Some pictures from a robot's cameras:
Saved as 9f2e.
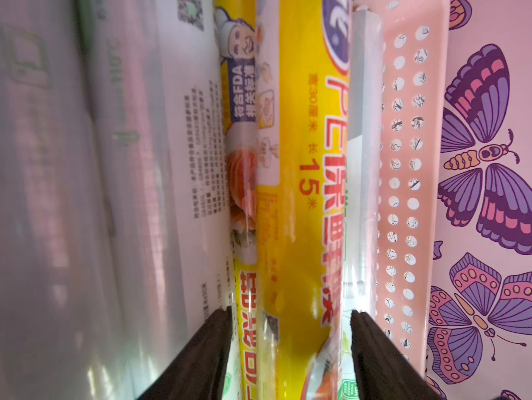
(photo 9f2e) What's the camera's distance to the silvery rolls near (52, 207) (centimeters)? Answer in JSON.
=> {"answer_cm": 6.2}
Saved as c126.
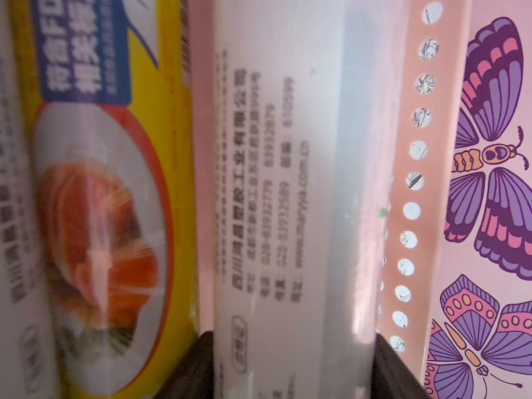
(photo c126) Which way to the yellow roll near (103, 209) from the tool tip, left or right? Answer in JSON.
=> {"answer": "left"}
